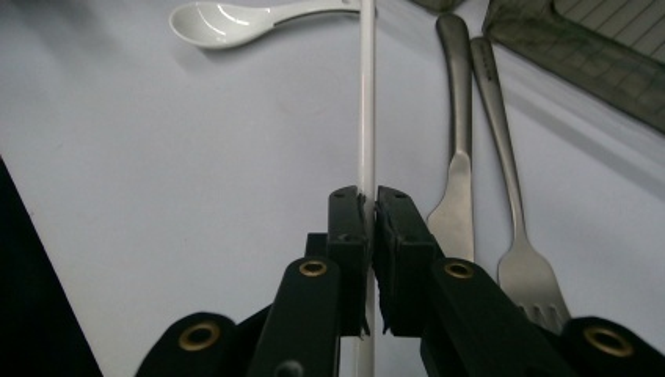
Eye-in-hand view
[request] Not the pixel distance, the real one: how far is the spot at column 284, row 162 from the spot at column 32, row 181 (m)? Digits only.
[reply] 0.159
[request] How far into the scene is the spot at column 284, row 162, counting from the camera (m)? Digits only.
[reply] 0.187
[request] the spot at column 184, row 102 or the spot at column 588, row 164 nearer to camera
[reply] spot at column 588, row 164
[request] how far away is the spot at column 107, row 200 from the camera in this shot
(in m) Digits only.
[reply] 0.193
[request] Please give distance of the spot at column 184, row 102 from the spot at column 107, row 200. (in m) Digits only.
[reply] 0.075
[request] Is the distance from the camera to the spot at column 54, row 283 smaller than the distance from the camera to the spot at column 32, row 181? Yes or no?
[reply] Yes.
